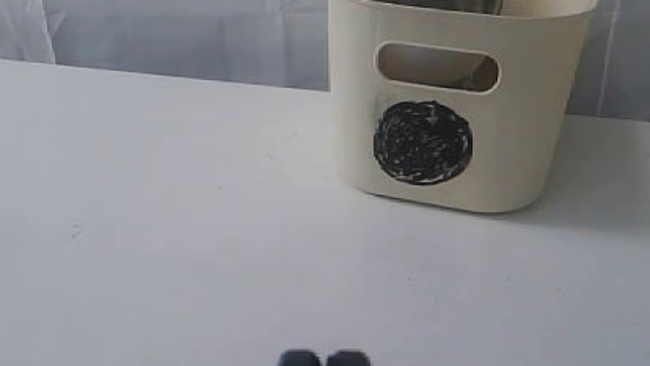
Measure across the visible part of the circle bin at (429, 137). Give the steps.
Physical size ≈ 15.3 cm
Edges: (331, 62), (572, 79)
Size in the image = √((572 - 331)² + (79 - 62)²) = 242 px
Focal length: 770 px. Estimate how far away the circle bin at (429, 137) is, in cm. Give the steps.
Distance from the camera = focal length · physical size / size in the image = 770 · 15.3 / 242 = 48.7 cm
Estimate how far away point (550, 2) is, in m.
0.660
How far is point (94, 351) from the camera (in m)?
0.400
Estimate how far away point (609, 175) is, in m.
0.602
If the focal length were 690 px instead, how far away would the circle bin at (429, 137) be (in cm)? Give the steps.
Distance from the camera = focal length · physical size / size in the image = 690 · 15.3 / 242 = 43.6 cm
